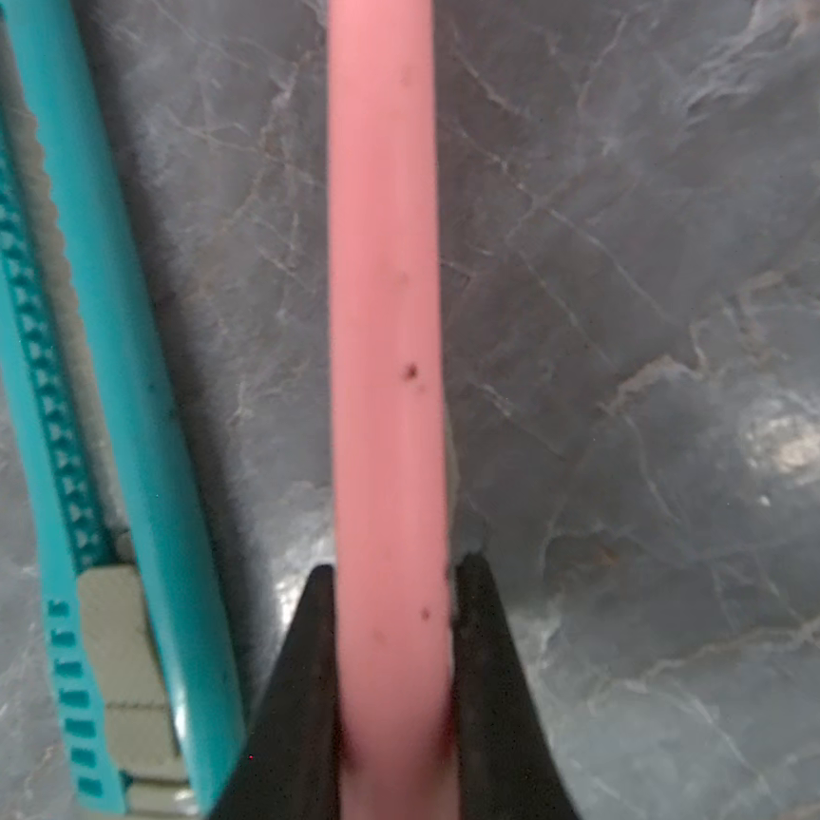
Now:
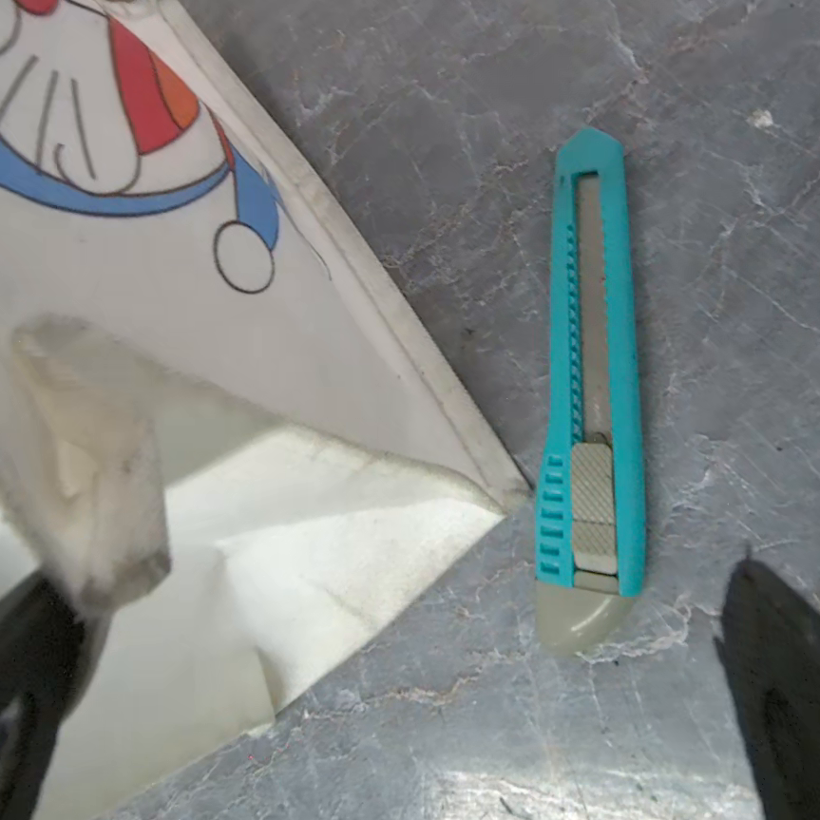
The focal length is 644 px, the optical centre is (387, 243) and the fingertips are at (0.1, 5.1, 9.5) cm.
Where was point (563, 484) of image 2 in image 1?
[77, 644]
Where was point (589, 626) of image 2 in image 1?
out of view
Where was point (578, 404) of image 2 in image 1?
[77, 490]
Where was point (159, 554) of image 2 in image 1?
out of view
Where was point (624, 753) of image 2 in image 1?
out of view
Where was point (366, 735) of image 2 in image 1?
out of view
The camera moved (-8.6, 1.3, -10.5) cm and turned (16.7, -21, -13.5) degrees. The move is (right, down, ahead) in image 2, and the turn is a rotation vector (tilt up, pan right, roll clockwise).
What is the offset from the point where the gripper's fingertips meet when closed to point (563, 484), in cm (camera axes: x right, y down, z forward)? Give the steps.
In image 1: (77, 644)
Lens distortion: small
With the camera's turn undone = (77, 644) rotated by (-16.7, 21, 13.5) degrees = (184, 809)
Parallax in x = 184 - 563 = -379 px
Pixels from centre = 184 - 387 = -203 px
Depth = (focal length * move right - pixels from centre * move ahead) / parallax = (644 * (-8.6) - (-203) * (-10.5)) / (-379) = (-5538.4 - 2131.5) / (-379) = -7669.9 / (-379) = 20.2 cm
Right of the camera ~ 5.5 cm
Down from the camera ~ 7.0 cm
From the fingertips = (right, down, depth) - fingertips = (5.5, 7.0, 20.2) - (0.1, 5.1, 9.5) = (5.4, 1.9, 10.7) cm
Would closing now pinch that exact spot? no
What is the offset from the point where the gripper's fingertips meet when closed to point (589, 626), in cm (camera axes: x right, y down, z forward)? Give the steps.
In image 1: out of view, so can't triangulate
Depth ~ 19.4 cm
Right of the camera ~ 6.1 cm
Down from the camera ~ 10.8 cm
From the fingertips = (right, down, depth) - fingertips = (6.1, 10.8, 19.4) - (0.1, 5.1, 9.5) = (6.0, 5.7, 9.9) cm
Would closing now pinch that exact spot? no
